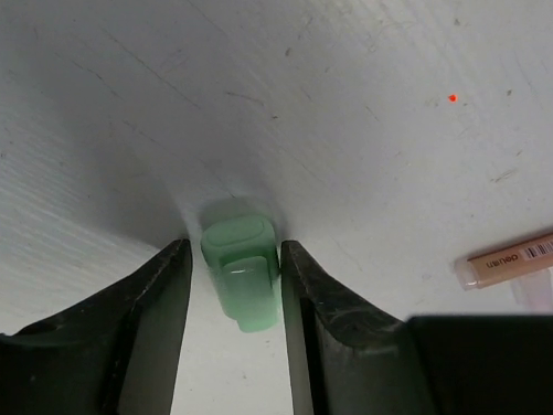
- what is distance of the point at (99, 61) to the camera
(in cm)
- 9.9 centimetres
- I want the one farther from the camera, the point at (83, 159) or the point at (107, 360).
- The point at (83, 159)
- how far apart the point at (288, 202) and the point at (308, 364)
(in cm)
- 7.0 centimetres
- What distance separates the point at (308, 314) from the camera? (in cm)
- 8.4 centimetres
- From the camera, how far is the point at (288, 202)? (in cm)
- 14.1 centimetres
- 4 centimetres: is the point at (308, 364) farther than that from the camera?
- Yes
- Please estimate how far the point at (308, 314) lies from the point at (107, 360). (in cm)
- 3.7 centimetres
